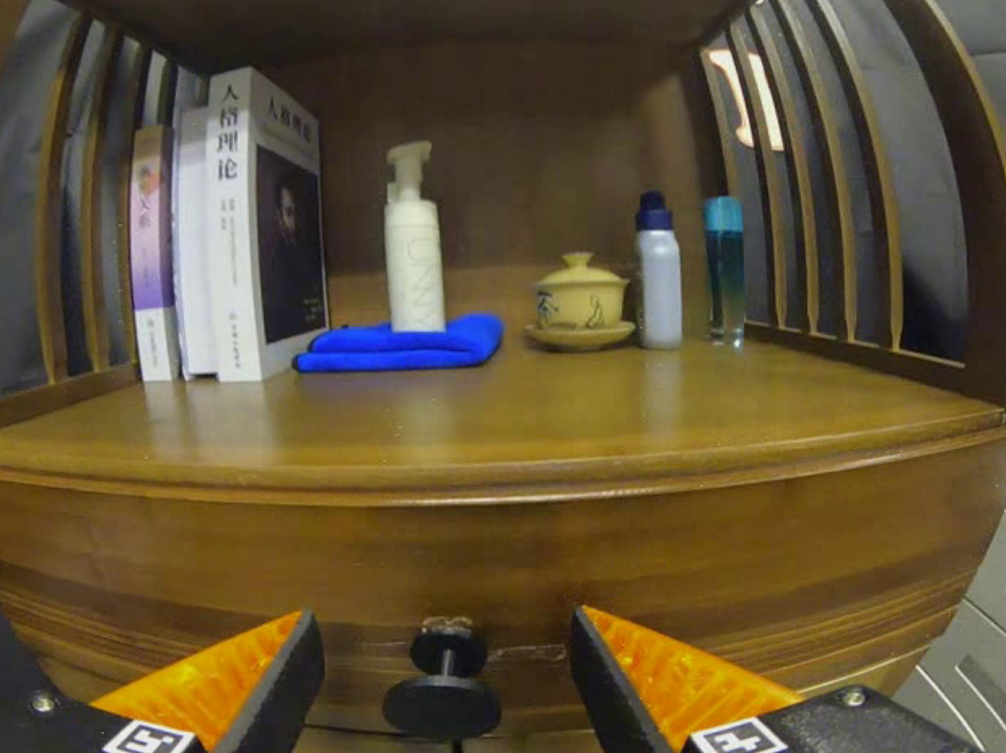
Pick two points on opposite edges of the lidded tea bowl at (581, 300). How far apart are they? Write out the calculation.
Physical size ~ 6.9 cm
Edge pixels: (534, 302), (624, 302)
Size in pixels = 624 - 534 = 90 px
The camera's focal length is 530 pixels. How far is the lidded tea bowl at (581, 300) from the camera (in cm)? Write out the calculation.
Distance = focal length * physical size / size in pixels = 530 * 6.9 / 90 = 40.6 cm
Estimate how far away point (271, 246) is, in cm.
36.9
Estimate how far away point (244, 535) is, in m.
0.168
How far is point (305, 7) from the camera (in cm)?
33.3
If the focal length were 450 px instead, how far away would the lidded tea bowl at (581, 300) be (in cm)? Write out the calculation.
Distance = focal length * physical size / size in pixels = 450 * 6.9 / 90 = 34.5 cm
